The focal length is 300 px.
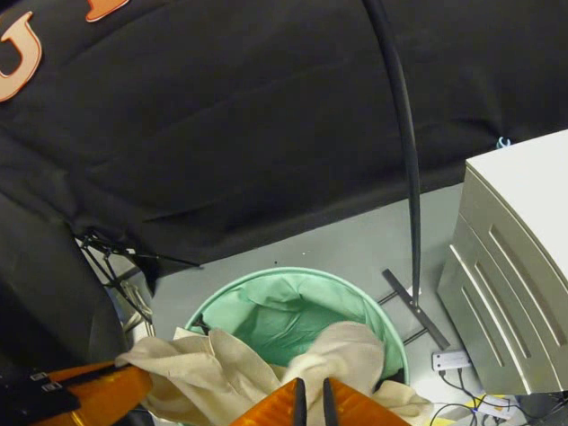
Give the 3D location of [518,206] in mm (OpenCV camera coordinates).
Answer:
(313, -24, 294)

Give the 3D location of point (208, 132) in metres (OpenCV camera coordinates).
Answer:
(-0.207, -0.254, 0.742)

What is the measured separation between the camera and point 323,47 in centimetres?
60.5

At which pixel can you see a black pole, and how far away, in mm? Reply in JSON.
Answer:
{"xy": [410, 146], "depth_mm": 385}

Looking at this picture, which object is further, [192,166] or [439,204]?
[439,204]

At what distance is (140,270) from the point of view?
1.124 m

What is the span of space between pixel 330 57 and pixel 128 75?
499 mm

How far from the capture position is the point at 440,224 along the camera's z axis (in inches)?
35.64

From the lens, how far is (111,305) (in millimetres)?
987

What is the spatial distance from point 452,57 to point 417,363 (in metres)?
1.026

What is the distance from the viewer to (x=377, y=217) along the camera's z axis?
0.985 meters

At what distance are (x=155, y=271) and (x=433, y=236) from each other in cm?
113.4

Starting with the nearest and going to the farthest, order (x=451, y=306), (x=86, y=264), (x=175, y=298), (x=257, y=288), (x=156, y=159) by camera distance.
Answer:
(x=257, y=288) < (x=451, y=306) < (x=156, y=159) < (x=86, y=264) < (x=175, y=298)

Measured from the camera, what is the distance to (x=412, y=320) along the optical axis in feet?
2.308

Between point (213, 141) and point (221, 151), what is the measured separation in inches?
1.71

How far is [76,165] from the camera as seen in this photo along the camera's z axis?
71.0 cm

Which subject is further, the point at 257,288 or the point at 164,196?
the point at 164,196

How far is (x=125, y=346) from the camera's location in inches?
37.98
